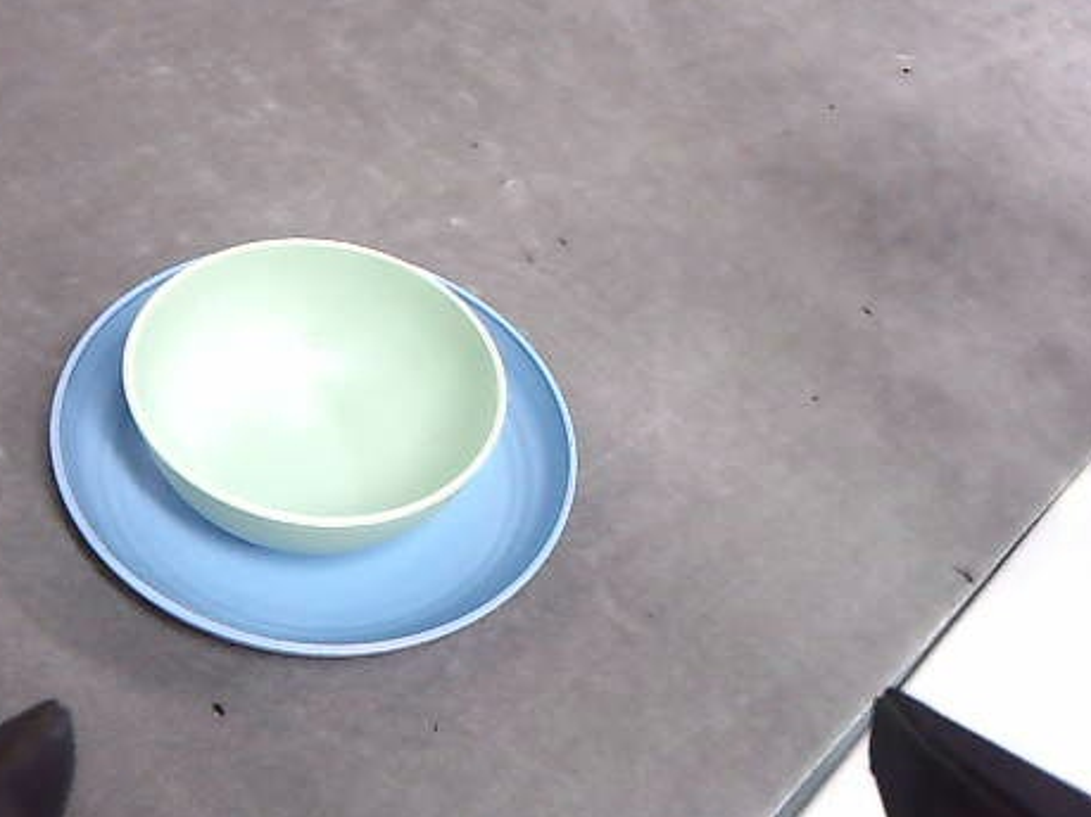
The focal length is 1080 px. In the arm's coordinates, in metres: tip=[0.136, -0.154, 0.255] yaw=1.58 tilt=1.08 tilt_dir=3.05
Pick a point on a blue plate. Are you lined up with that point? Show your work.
Blue plate: at (407, 590)
Going straight down, the gripper lands: below the picture
Gap right in the picture ~ 0.013 m
Gap up in the picture ~ 0.170 m
Picture right, in the arm's axes = (cos(yaw), sin(yaw)) = (cos(1.58), sin(1.58)) = (-0.009, 1.000)
Picture up, in the arm's axes = (-sin(yaw), cos(yaw)) = (-1.000, -0.009)
Move = gap right * picture right + gap up * picture up = 0.013 * (-0.009, 1.000) + 0.170 * (-1.000, -0.009) = (-0.170, 0.011) m
Target = tip + move = (0.136, -0.154) + (-0.170, 0.011) = (-0.034, -0.143) m
Length of the move = sqrt((-0.170)**2 + 0.011**2) = 0.170 m
Lined up (within 0.02 m)? 0.170 >= 0.02, so no
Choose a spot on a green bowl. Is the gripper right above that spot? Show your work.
Green bowl: at (312, 383)
Going straight down, the gripper lands: below the picture
Gap right in the picture ~ -0.032 m
Gap up in the picture ~ 0.262 m
Picture right, in the arm's axes = (cos(yaw), sin(yaw)) = (cos(1.58), sin(1.58)) = (-0.009, 1.000)
Picture up, in the arm's axes = (-sin(yaw), cos(yaw)) = (-1.000, -0.009)
Move = gap right * picture right + gap up * picture up = -0.032 * (-0.009, 1.000) + 0.262 * (-1.000, -0.009) = (-0.262, -0.034) m
Target = tip + move = (0.136, -0.154) + (-0.262, -0.034) = (-0.126, -0.188) m
Length of the move = sqrt((-0.262)**2 + (-0.034)**2) = 0.264 m
Lined up (within 0.02 m)? 0.264 >= 0.02, so no
